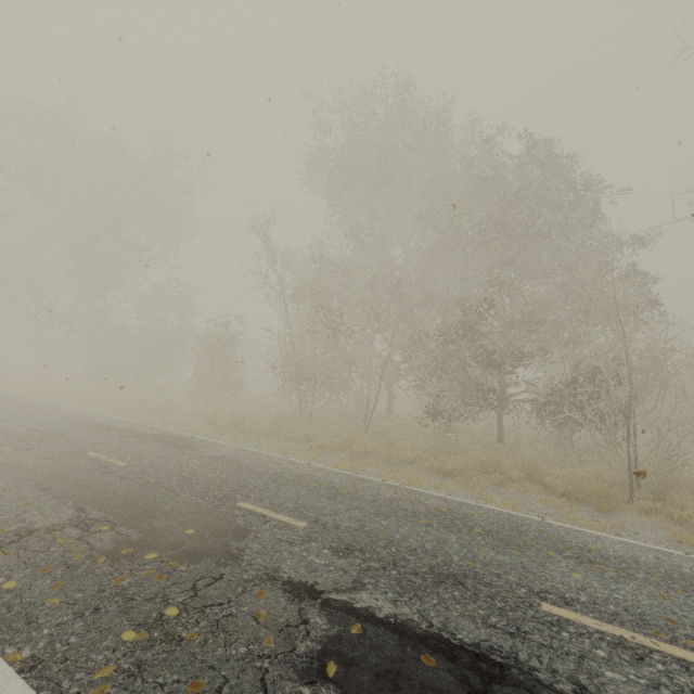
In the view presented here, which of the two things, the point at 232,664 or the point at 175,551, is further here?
the point at 175,551

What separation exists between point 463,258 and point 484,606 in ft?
41.2

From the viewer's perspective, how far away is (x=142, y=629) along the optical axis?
347 centimetres

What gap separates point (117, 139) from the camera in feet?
75.3

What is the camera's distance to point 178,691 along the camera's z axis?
9.46 feet

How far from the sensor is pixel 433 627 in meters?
3.78

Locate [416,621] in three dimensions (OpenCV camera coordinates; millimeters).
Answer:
(774, 3042, 3840)

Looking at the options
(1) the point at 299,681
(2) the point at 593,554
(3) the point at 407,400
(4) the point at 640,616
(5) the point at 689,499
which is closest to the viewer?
(1) the point at 299,681

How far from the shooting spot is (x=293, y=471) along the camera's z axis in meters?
8.98

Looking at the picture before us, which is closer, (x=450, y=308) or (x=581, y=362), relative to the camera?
(x=581, y=362)

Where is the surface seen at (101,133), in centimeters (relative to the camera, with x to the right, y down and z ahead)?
(-1680, -1457, 2373)

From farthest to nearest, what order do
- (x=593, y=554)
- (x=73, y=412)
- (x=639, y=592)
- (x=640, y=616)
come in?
(x=73, y=412) > (x=593, y=554) > (x=639, y=592) > (x=640, y=616)

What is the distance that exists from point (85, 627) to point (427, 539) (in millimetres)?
4611

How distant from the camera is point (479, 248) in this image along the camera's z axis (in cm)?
1446

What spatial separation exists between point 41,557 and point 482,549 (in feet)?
20.4

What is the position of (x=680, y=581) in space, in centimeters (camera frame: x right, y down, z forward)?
(504, 355, 525)

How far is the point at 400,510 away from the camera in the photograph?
6.99 meters

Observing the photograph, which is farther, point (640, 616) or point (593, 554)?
point (593, 554)

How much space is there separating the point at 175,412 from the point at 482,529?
1549cm

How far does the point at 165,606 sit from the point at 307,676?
5.82ft

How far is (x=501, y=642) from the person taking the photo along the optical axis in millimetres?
3646

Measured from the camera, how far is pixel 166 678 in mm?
2986

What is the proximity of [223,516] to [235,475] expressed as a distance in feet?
7.30
